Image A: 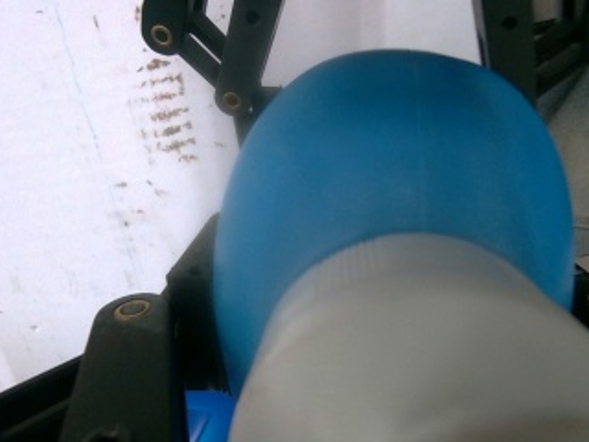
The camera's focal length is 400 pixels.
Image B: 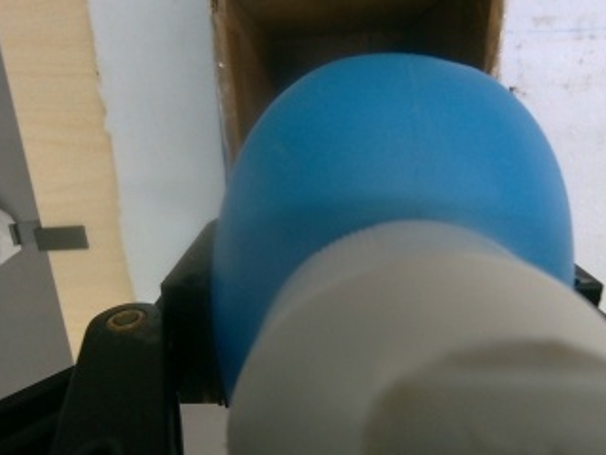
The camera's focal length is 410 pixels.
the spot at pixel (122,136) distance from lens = 12.9 inches
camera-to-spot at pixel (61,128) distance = 13.4 inches
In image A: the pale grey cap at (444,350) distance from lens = 2.1 inches
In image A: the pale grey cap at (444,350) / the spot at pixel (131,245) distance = 12.5 inches
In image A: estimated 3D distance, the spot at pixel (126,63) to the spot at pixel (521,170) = 11.0 inches
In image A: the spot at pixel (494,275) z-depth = 2.3 inches
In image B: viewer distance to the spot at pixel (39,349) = 45.7 inches
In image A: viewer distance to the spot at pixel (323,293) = 2.4 inches
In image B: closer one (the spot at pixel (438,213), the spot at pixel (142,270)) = The spot at pixel (438,213)
